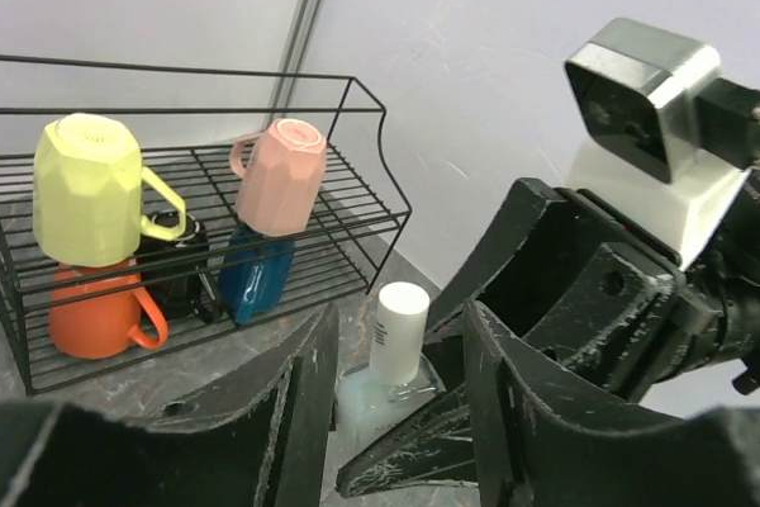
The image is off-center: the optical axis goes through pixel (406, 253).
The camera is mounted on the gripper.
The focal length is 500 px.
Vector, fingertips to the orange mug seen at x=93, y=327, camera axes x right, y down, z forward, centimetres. (-30.1, 5.4, 32.6)
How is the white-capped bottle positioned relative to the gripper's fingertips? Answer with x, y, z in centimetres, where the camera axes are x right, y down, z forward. (-0.5, 2.6, 1.3)
